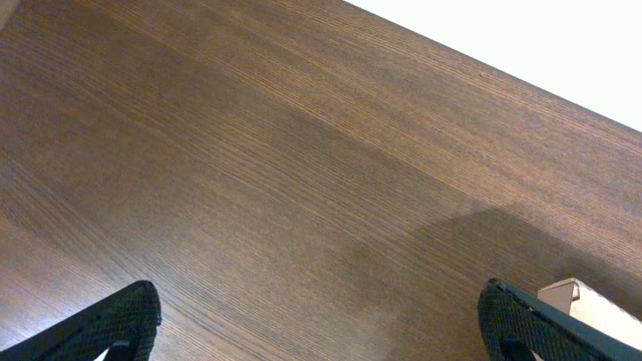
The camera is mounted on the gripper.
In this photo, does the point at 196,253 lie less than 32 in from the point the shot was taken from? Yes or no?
yes

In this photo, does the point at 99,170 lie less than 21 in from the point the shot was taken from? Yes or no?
yes

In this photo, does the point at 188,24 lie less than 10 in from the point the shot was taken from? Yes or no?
no

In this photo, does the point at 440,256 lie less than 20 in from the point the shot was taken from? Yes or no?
yes

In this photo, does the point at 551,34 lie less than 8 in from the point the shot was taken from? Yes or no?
no

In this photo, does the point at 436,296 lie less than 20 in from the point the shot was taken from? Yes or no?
yes

